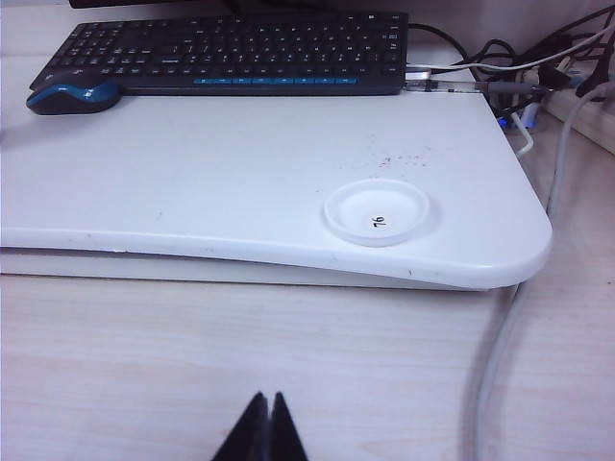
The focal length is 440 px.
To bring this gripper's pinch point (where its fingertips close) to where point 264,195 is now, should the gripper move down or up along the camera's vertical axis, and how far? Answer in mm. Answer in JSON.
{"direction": "up", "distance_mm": 62}

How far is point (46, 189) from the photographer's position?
0.345 metres

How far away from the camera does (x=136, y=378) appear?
0.272 metres

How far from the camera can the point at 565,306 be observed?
11.80 inches

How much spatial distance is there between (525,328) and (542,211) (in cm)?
7.7

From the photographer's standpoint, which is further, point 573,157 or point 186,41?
point 186,41

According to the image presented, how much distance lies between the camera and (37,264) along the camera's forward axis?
0.330 meters

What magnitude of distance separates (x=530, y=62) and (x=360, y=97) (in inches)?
9.35

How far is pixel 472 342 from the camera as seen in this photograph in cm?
27.8

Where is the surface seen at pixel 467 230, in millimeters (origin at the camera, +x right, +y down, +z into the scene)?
(97, 1, 275)

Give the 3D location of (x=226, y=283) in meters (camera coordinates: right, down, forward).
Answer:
(-0.065, 0.041, 0.329)

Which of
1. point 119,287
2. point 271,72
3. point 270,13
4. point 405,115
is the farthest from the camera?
point 270,13

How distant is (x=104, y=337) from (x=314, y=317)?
144mm

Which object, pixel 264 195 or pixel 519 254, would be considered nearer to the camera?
pixel 519 254

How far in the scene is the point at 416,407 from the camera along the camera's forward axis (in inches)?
9.73

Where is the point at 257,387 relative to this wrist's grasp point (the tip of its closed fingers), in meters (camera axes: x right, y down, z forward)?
(-0.025, 0.058, 0.166)

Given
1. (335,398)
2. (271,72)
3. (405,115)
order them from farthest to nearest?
(271,72) → (405,115) → (335,398)

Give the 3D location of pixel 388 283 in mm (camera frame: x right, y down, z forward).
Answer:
(50, 36, 291)

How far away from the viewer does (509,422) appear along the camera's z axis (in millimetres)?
239

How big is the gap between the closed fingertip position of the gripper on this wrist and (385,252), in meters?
0.178

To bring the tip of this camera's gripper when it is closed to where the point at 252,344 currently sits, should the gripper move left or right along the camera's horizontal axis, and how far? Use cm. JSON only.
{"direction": "left", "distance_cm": 3.1}

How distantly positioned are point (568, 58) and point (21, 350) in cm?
66.8

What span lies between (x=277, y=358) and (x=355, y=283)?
74mm

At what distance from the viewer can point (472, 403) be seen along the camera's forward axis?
24.7 cm

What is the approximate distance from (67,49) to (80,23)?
0.376ft

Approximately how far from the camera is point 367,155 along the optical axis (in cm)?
36.1

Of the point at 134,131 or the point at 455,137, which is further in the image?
the point at 134,131
